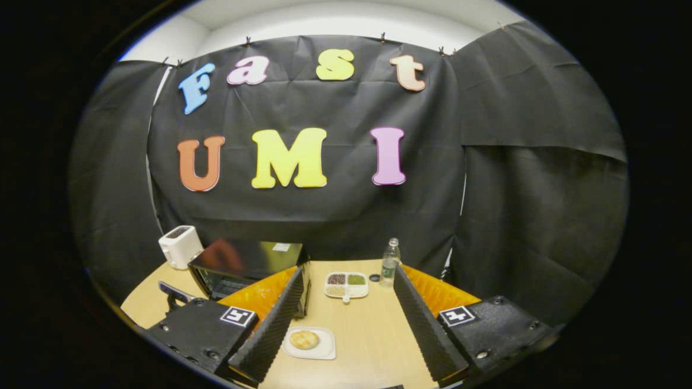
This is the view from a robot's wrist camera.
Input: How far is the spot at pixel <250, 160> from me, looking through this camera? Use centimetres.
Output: 77.8 cm
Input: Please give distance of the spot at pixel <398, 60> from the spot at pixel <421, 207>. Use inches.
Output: 36.9 in
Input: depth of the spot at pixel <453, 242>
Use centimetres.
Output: 92.8 cm
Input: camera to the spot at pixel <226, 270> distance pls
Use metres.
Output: 0.392 m
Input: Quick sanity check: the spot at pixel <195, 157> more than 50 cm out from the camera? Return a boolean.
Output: True
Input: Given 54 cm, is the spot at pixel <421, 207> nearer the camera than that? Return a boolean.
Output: False
